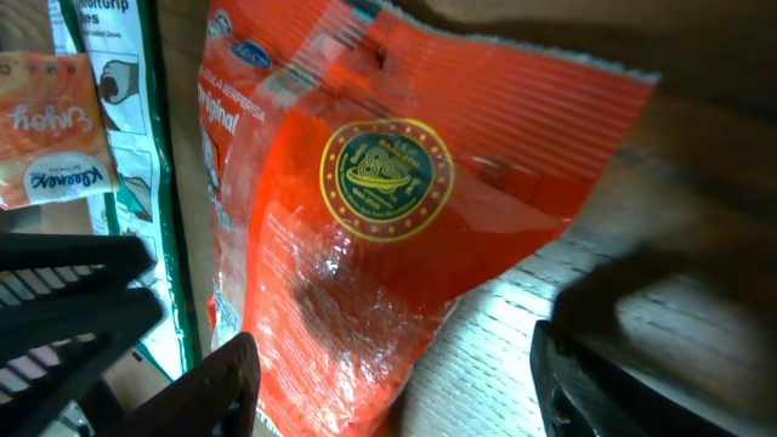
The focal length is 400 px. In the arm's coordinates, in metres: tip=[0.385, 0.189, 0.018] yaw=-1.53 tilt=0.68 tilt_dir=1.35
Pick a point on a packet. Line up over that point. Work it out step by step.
Packet: at (57, 168)
Spot straight below the gripper: (384, 361)
Error right in the picture: about -0.204 m
Error up in the picture: about 0.028 m
Picture right, in the arm's axes = (cos(yaw), sin(yaw)) = (cos(-1.53), sin(-1.53)) = (0.041, -0.999)
Picture up, in the arm's axes = (-sin(yaw), cos(yaw)) = (0.999, 0.041)
Move = error right * picture right + error up * picture up = -0.204 * (0.041, -0.999) + 0.028 * (0.999, 0.041) = (0.020, 0.205) m
New position = tip + move = (0.385, 0.189) + (0.020, 0.205) = (0.405, 0.394) m
Distance to move = sqrt(0.020^2 + 0.205^2) = 0.206 m
Already lined up (within 0.02 m)? 0.206 >= 0.02, so no
